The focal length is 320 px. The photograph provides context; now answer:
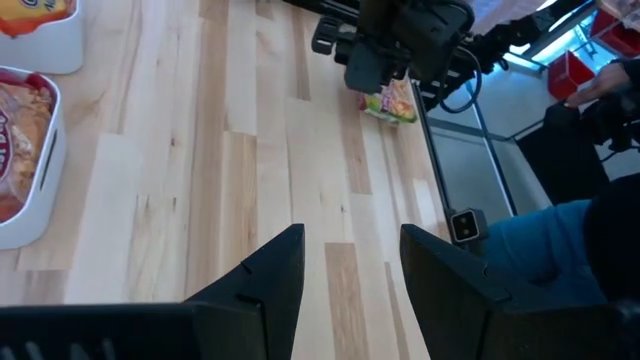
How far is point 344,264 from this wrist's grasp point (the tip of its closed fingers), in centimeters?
32.4

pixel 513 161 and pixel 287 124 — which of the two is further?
pixel 513 161

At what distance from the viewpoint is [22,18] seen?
281 millimetres

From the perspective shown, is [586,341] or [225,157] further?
[225,157]

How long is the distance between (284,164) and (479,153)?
215.3cm

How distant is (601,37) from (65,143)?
13.594 feet

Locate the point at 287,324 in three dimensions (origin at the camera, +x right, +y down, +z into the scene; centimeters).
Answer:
(-0.9, 3.5, 8.0)

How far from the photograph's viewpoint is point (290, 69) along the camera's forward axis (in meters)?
0.524

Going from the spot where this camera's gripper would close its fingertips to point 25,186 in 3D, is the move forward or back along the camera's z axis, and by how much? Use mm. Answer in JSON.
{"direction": "forward", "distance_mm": 132}

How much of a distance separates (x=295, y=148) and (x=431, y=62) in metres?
0.209

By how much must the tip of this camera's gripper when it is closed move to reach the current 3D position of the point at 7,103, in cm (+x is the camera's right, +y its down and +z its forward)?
(-24.7, -7.9, 13.1)

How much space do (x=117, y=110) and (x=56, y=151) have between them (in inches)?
3.98

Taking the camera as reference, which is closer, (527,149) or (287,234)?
(287,234)

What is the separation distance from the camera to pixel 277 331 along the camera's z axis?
0.231 ft

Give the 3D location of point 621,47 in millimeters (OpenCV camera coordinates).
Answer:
(2663, -1215, 2869)

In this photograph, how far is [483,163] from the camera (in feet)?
7.329

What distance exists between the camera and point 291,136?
1.539 ft

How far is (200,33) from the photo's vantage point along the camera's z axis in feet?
1.546

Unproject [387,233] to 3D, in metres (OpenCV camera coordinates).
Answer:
(0.094, 0.073, 0.474)

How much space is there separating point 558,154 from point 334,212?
2406 mm

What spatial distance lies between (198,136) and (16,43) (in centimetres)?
18.0

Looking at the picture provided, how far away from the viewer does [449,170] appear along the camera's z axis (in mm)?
2028

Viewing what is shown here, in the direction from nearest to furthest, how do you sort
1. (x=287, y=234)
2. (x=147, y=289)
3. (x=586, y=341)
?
(x=586, y=341), (x=287, y=234), (x=147, y=289)

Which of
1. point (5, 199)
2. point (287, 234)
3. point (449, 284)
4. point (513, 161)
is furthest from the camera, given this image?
point (513, 161)

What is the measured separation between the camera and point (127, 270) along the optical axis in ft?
1.024

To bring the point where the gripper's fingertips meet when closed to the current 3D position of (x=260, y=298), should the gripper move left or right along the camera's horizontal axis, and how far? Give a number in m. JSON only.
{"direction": "left", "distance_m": 0.022}

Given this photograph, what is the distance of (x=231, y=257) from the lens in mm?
361
